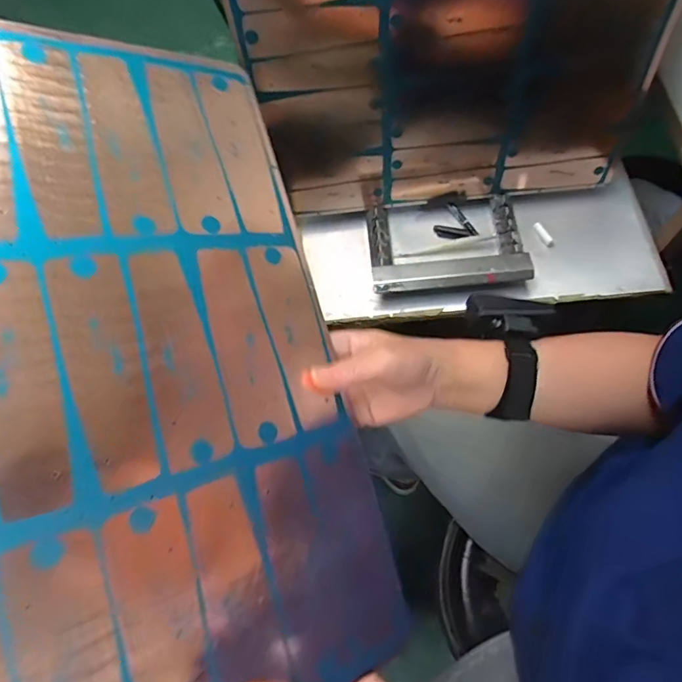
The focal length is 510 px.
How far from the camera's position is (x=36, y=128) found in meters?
0.305

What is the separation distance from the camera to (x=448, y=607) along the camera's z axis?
633 mm

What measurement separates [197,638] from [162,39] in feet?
5.153

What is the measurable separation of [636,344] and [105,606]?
1.343 ft

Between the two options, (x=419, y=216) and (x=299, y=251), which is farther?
(x=419, y=216)

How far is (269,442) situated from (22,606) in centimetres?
14.5

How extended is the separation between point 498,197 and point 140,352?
1.731 ft

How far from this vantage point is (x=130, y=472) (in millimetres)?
280

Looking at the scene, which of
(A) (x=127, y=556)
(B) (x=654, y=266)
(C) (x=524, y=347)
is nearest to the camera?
(A) (x=127, y=556)

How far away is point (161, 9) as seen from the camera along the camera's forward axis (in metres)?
1.354

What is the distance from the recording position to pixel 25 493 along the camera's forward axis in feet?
0.833

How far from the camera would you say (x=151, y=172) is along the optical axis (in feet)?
1.107

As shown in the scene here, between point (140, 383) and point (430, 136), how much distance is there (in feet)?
1.491

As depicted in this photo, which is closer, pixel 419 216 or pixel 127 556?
pixel 127 556

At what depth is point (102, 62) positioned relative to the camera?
341 mm

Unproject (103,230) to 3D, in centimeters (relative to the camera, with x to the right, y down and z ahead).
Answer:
(-14.2, -6.7, 31.0)

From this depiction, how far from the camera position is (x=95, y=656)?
0.830 ft

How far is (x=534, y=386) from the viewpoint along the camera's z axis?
41.1cm

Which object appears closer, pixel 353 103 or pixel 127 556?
pixel 127 556

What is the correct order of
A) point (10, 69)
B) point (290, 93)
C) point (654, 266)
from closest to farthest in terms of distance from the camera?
point (10, 69) → point (290, 93) → point (654, 266)

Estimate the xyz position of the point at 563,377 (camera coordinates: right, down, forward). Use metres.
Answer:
(0.180, 0.029, 0.407)

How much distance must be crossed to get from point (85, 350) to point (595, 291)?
1.911 ft

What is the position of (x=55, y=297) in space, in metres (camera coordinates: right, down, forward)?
(-0.157, -0.024, 0.287)
